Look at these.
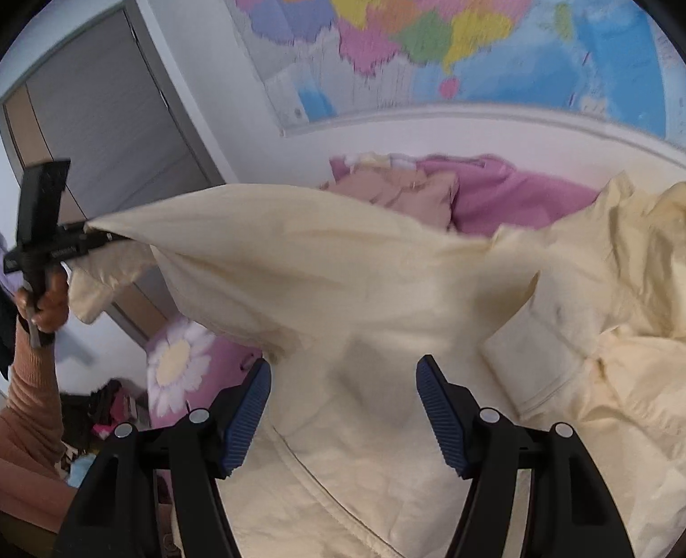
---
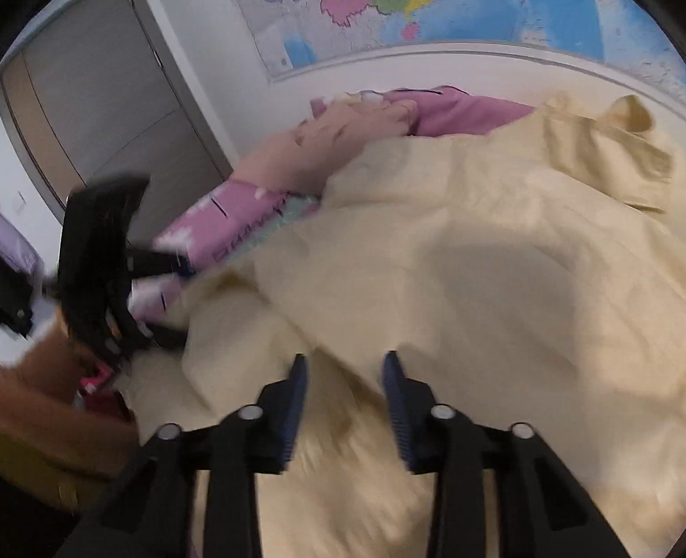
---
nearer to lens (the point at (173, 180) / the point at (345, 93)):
the point at (345, 93)
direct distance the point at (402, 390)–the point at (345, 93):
559mm
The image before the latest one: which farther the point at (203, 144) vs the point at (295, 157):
the point at (203, 144)
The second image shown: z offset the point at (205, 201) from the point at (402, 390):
391mm
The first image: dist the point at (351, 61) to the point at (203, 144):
995mm
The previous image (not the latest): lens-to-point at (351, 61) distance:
356mm
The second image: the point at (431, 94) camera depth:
325mm
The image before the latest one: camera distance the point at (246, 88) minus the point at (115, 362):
-450mm
